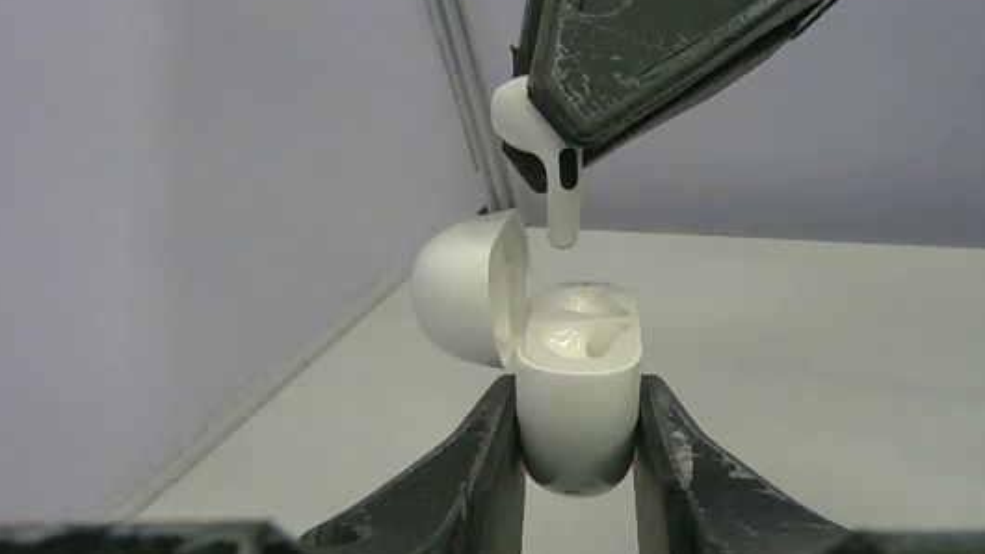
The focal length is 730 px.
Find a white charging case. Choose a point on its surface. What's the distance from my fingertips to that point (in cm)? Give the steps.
Where the fingertips would meet: at (579, 390), depth ≈ 14.9 cm
White charging case: at (569, 342), depth ≈ 11.5 cm
Forward = object depth - fingertip depth = 11.5 - 14.9 = -3.4 cm
Right of the fingertips ≈ -0.1 cm
Down from the fingertips ≈ -1.2 cm
Straight-line distance = √(forward² + right² + down²) = √((-3.4)² + (-0.1)² + (-1.2)²) = 3.6 cm
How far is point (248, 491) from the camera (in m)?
0.608
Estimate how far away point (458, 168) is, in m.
0.969
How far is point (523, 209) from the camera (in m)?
1.025
